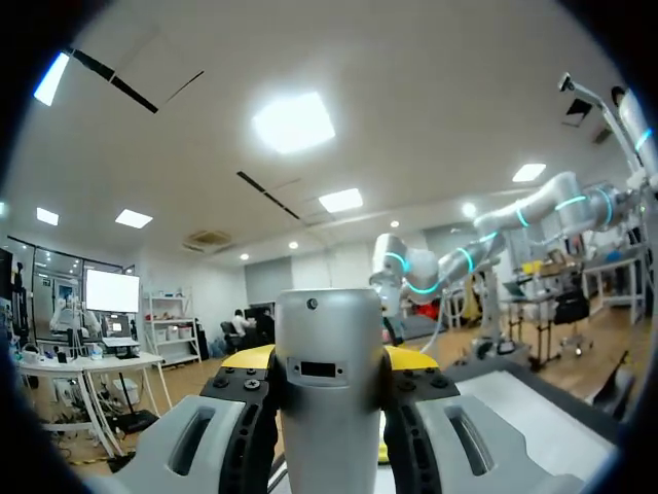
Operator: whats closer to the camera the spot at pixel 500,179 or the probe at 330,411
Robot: probe at 330,411
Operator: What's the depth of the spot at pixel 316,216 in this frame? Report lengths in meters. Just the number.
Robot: 3.89
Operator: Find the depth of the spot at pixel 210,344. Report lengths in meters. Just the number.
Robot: 4.35
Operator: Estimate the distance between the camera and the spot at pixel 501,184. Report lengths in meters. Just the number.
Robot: 3.20
